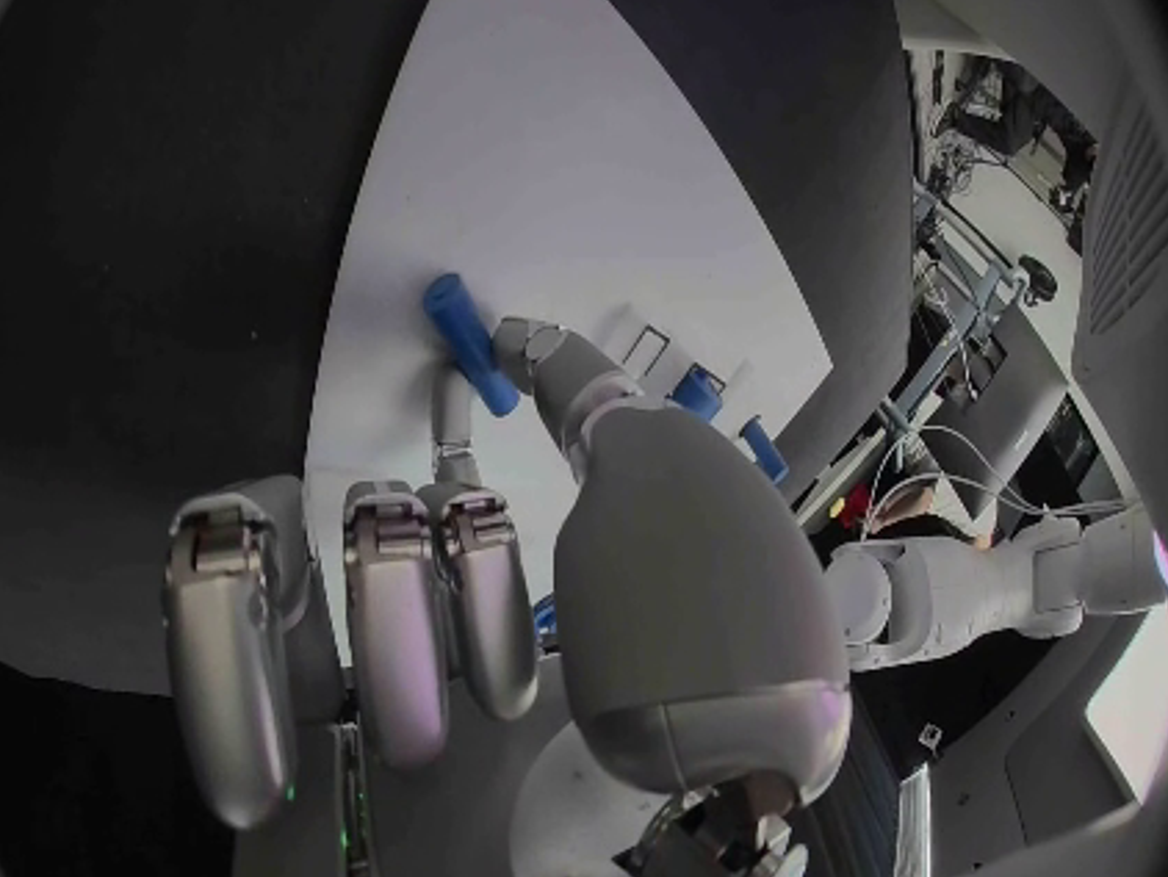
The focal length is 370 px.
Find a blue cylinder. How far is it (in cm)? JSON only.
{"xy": [446, 305], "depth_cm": 11.2}
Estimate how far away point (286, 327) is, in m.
0.102
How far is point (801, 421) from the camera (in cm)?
36.6
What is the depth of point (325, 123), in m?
0.074
